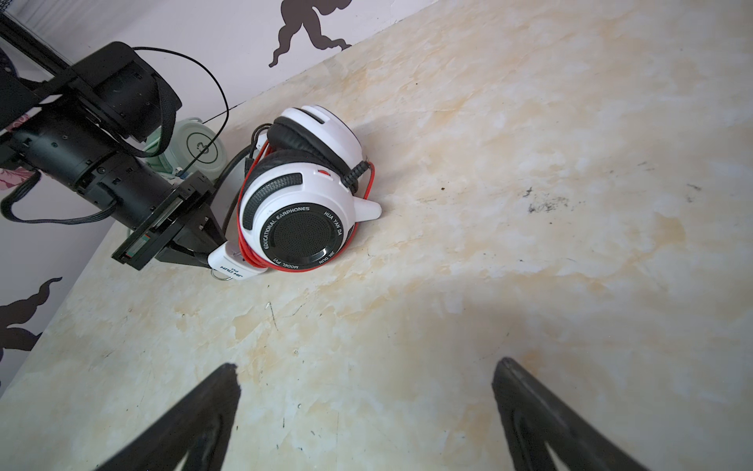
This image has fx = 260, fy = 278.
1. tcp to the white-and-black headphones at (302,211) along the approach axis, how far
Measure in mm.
126 millimeters
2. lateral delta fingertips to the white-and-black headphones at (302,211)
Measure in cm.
left 4.7 centimeters
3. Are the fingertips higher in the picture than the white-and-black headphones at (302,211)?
no
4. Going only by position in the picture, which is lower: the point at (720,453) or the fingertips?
the point at (720,453)
